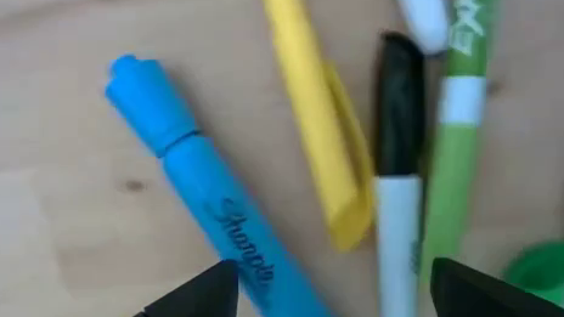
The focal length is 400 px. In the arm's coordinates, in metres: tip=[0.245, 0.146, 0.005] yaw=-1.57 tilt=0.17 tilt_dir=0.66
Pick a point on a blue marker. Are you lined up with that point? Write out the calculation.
Blue marker: at (141, 92)
Going straight down, the gripper lands at: (332, 256)
Offset right in the picture ≈ -0.050 m
Offset up in the picture ≈ 0.049 m
Picture right, in the arm's axes = (cos(yaw), sin(yaw)) = (cos(-1.57), sin(-1.57)) = (0.001, -1.000)
Picture up, in the arm's axes = (-sin(yaw), cos(yaw)) = (1.000, 0.001)
Move = offset right × picture right + offset up × picture up = -0.050 × (0.001, -1.000) + 0.049 × (1.000, 0.001) = (0.049, 0.050) m
Goal = tip + move = (0.245, 0.146) + (0.049, 0.050) = (0.294, 0.196) m
Length of the move = √(0.049² + 0.050²) = 0.070 m
Lined up (within 0.02 m)? 0.070 ≥ 0.02, so no
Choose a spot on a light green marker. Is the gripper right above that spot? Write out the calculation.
Light green marker: at (463, 92)
Going straight down, the gripper lands at: (332, 256)
Offset right in the picture ≈ 0.033 m
Offset up in the picture ≈ 0.049 m
Picture right, in the arm's axes = (cos(yaw), sin(yaw)) = (cos(-1.57), sin(-1.57)) = (0.001, -1.000)
Picture up, in the arm's axes = (-sin(yaw), cos(yaw)) = (1.000, 0.001)
Move = offset right × picture right + offset up × picture up = 0.033 × (0.001, -1.000) + 0.049 × (1.000, 0.001) = (0.049, -0.033) m
Goal = tip + move = (0.245, 0.146) + (0.049, -0.033) = (0.294, 0.113) m
Length of the move = √(0.049² + (-0.033)²) = 0.059 m
Lined up (within 0.02 m)? 0.059 ≥ 0.02, so no
